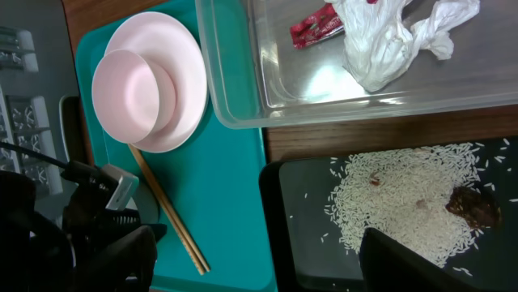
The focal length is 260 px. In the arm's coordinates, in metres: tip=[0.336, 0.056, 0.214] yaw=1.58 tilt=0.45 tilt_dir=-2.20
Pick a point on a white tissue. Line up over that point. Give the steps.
White tissue: pixel (384, 47)
Going straight down, the gripper lands at: (328, 146)
Error right in the image ≈ 0.047 m
Error up in the image ≈ 0.095 m
Image right, in the arm's axes = (cos(yaw), sin(yaw)) = (cos(1.58), sin(1.58)) = (-0.009, 1.000)
Image up, in the arm's axes = (-sin(yaw), cos(yaw)) = (-1.000, -0.009)
Move = error right * image right + error up * image up = 0.047 * (-0.009, 1.000) + 0.095 * (-1.000, -0.009) = (-0.095, 0.046) m
Goal = tip + move = (0.336, 0.056) + (-0.095, 0.046) = (0.241, 0.102) m
Distance to move = sqrt((-0.095)^2 + 0.046^2) = 0.106 m
Lined up before the move (within 0.02 m)? 0.106 >= 0.02, so no
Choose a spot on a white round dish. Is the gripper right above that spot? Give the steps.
White round dish: pixel (151, 35)
Going straight down, the gripper lands at: (328, 146)
Error right in the image ≈ -0.248 m
Error up in the image ≈ 0.139 m
Image right, in the arm's axes = (cos(yaw), sin(yaw)) = (cos(1.58), sin(1.58)) = (-0.009, 1.000)
Image up, in the arm's axes = (-sin(yaw), cos(yaw)) = (-1.000, -0.009)
Move = error right * image right + error up * image up = -0.248 * (-0.009, 1.000) + 0.139 * (-1.000, -0.009) = (-0.137, -0.249) m
Goal = tip + move = (0.336, 0.056) + (-0.137, -0.249) = (0.199, -0.193) m
Distance to move = sqrt((-0.137)^2 + (-0.249)^2) = 0.284 m
Lined up (within 0.02 m)? 0.284 >= 0.02, so no
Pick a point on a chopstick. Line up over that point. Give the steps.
Chopstick: pixel (189, 244)
Going straight down, the gripper lands at: (328, 146)
Error right in the image ≈ -0.193 m
Error up in the image ≈ -0.162 m
Image right, in the arm's axes = (cos(yaw), sin(yaw)) = (cos(1.58), sin(1.58)) = (-0.009, 1.000)
Image up, in the arm's axes = (-sin(yaw), cos(yaw)) = (-1.000, -0.009)
Move = error right * image right + error up * image up = -0.193 * (-0.009, 1.000) + (-0.162) * (-1.000, -0.009) = (0.164, -0.192) m
Goal = tip + move = (0.336, 0.056) + (0.164, -0.192) = (0.500, -0.136) m
Distance to move = sqrt(0.164^2 + (-0.192)^2) = 0.253 m
Lined up before the move (within 0.02 m)? 0.253 >= 0.02, so no
